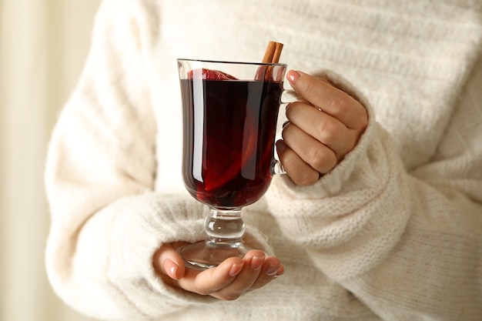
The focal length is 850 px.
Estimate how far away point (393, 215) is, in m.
0.694
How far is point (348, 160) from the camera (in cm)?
62.4
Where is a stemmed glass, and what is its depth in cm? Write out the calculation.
Position in the image: (228, 147)
Endpoints: (215, 265), (235, 62)
Span in the image = √((235 − 215)² + (265 − 62)²) = 204 px
Actual span ≈ 14.6 cm
Depth = focal length × actual span ÷ span in the image = 850 × 14.6 ÷ 204 = 60.8 cm
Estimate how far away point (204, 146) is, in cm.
61.3
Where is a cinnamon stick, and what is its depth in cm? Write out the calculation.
Position in the image: (271, 58)
Endpoints: (265, 79), (276, 42)
Span in the image = √((276 − 265)² + (79 − 42)²) = 39 px
Actual span ≈ 2.8 cm
Depth = focal length × actual span ÷ span in the image = 850 × 2.8 ÷ 39 = 61.0 cm
